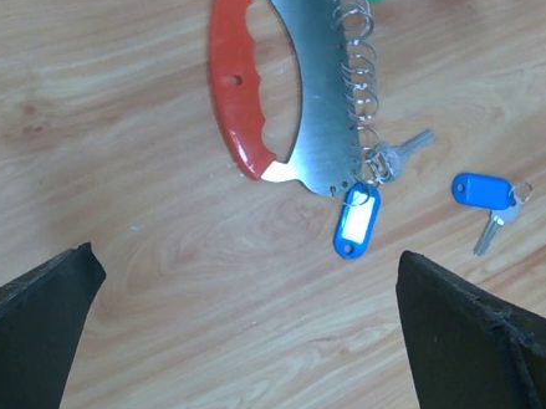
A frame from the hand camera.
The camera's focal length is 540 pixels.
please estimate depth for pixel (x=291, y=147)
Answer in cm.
33.0 centimetres
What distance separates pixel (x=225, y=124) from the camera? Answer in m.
0.311 metres
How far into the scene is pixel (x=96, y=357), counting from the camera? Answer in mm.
291 millimetres
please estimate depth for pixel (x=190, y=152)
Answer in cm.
30.9 centimetres
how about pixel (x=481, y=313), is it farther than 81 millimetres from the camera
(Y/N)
Y
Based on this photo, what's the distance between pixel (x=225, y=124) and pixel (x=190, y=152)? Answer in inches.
1.0 inches
